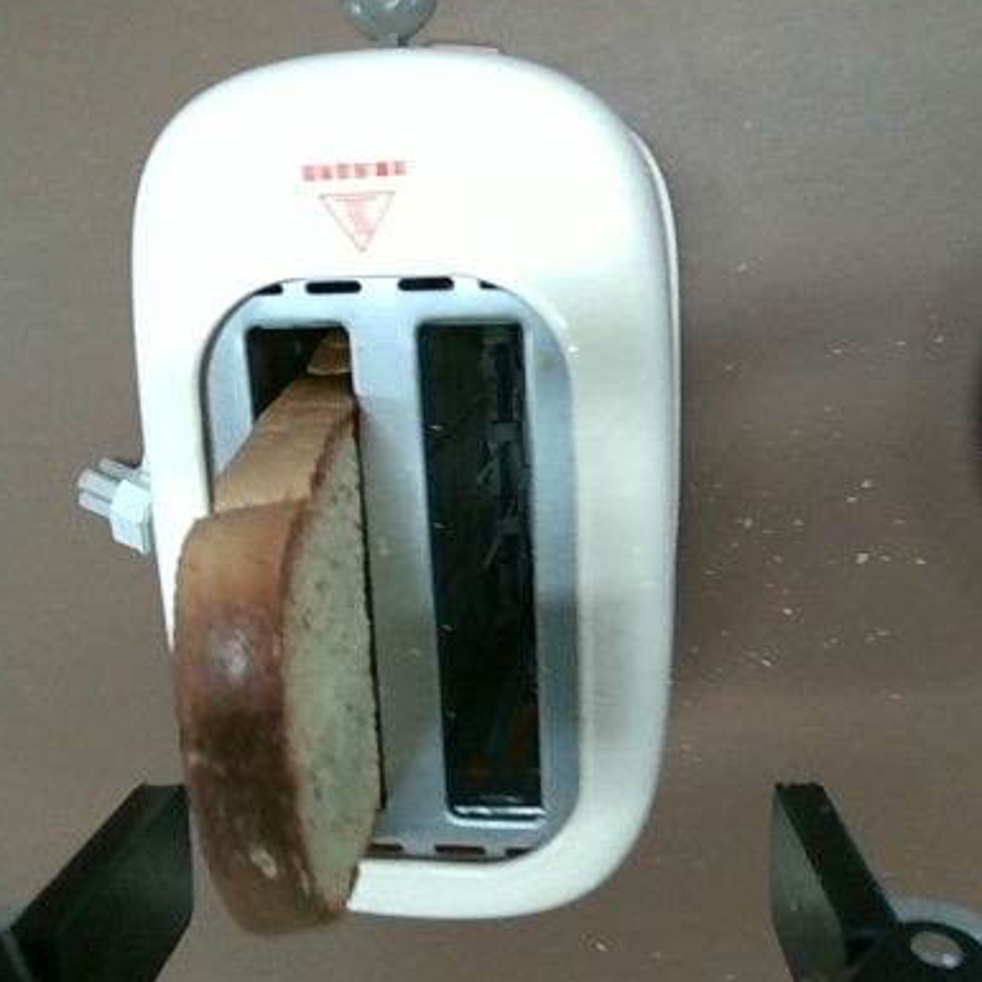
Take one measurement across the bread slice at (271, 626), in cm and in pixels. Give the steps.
Physical size ≈ 10.5 cm
Edge pixels: (257, 424), (293, 933)
Apparent size = √((293 − 257)² + (933 − 424)²) = 510 px
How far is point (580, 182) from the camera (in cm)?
21.5
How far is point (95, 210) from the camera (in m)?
0.391
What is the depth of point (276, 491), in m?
0.201
